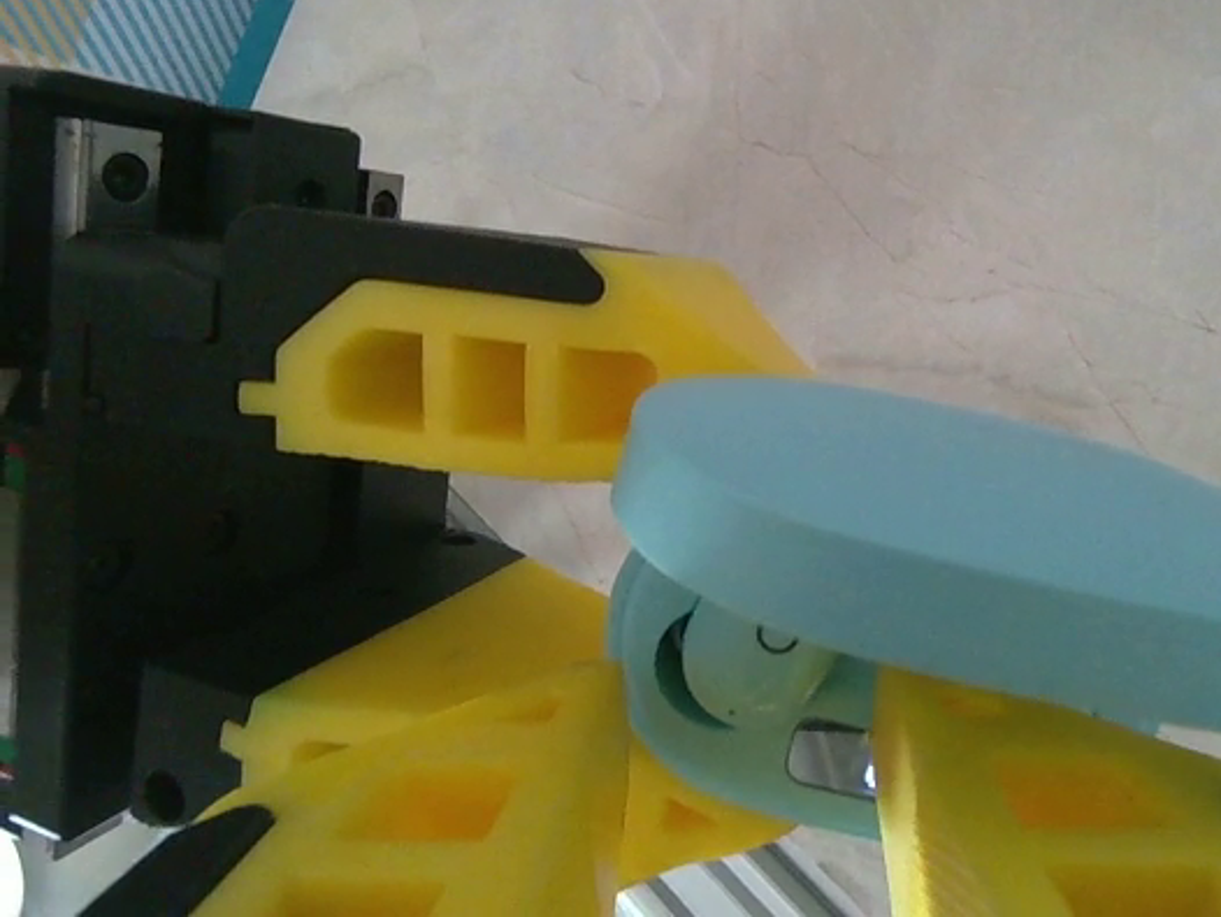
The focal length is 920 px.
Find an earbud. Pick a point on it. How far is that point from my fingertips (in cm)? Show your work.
Where the fingertips would meet: pixel (746, 707), depth ≈ 9.3 cm
Earbud: pixel (750, 674), depth ≈ 9.2 cm
Ahead = object depth - fingertip depth = 9.2 - 9.3 = -0.1 cm
Right of the fingertips ≈ 0.0 cm
Down from the fingertips ≈ -0.4 cm
Straight-line distance = sqrt(ahead^2 + right^2 + down^2) = sqrt((-0.1)^2 + 0.0^2 + (-0.4)^2) = 0.4 cm
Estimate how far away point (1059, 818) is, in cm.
7.1
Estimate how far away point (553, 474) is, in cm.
9.8
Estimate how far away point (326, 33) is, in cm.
53.8
